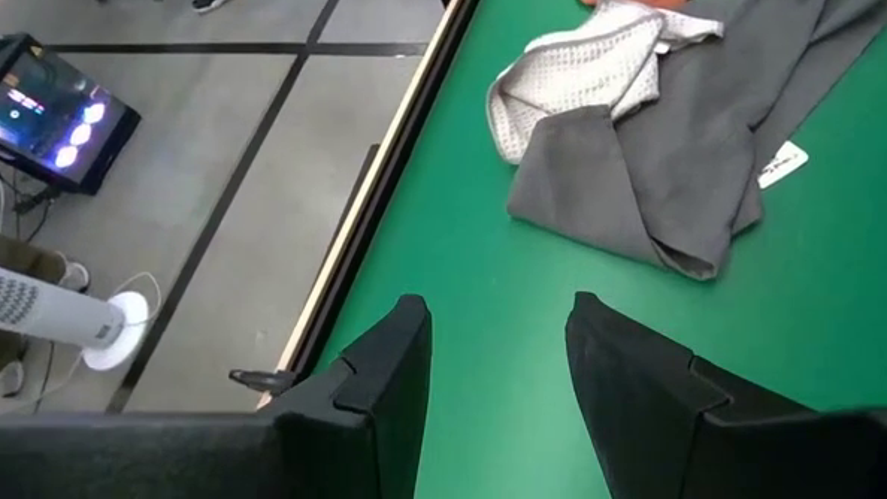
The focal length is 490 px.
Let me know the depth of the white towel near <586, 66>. 47.3 centimeters.
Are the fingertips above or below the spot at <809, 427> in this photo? Above.
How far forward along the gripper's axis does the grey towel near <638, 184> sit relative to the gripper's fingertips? 32.4 centimeters.
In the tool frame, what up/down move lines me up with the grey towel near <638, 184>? 5.0 centimeters down.
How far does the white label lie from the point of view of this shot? 41.3 centimeters.
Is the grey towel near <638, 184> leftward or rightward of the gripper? Right.
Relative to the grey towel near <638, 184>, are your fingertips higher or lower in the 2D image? Lower.
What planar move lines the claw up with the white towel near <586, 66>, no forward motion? 11.9 centimeters to the right, 4.9 centimeters up.
